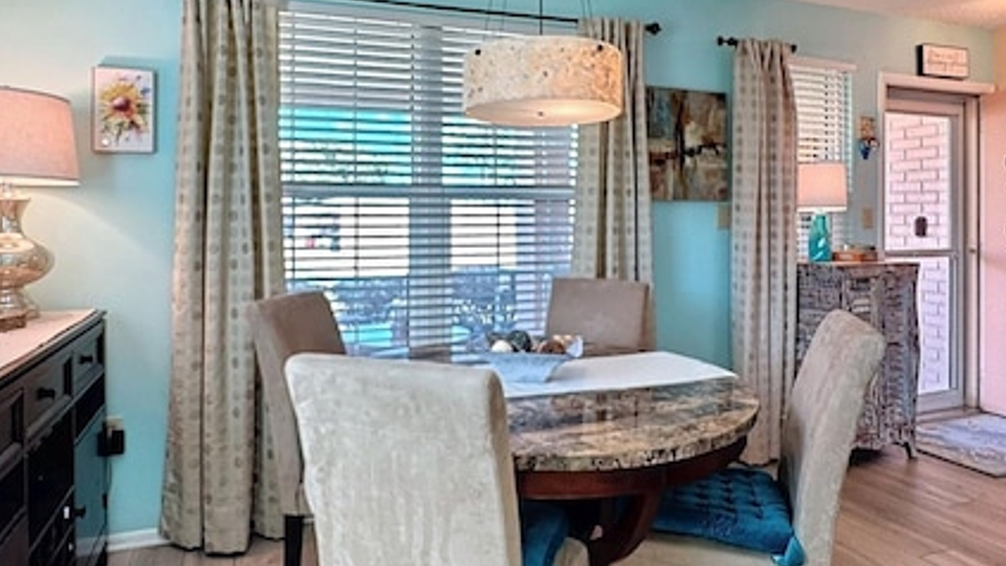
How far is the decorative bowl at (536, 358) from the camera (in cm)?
193.9
